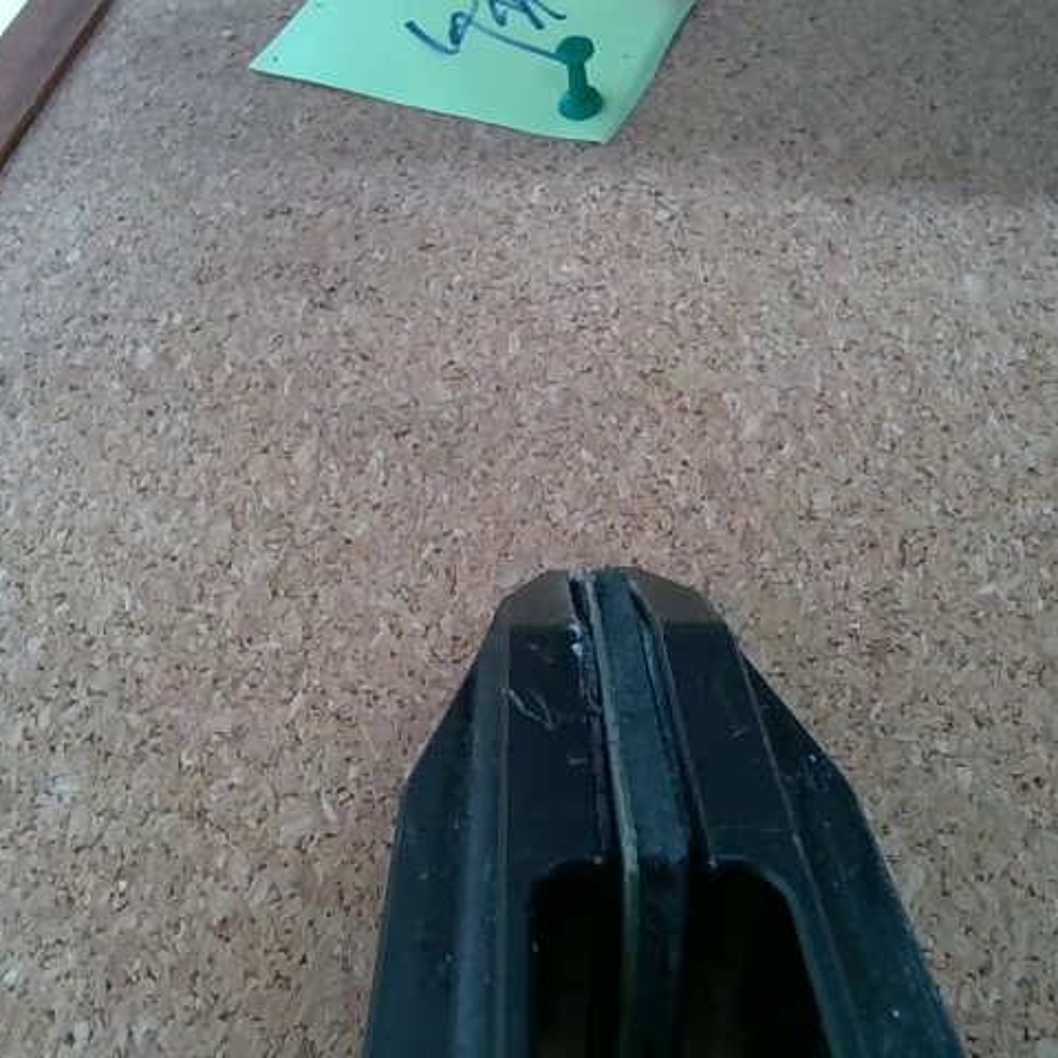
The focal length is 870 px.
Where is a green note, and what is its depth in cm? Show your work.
Position in the image: (477, 60)
Edges: (261, 71), (653, 71)
Apparent size = 653 - 261 = 392 px
True size ≈ 7.7 cm
Distance from the camera = focal length · true size / apparent size = 870 · 7.7 / 392 = 17.1 cm
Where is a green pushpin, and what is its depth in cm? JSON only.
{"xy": [580, 100], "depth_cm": 15.6}
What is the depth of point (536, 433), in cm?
12.1
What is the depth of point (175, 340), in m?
0.134
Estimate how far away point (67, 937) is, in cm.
9.2
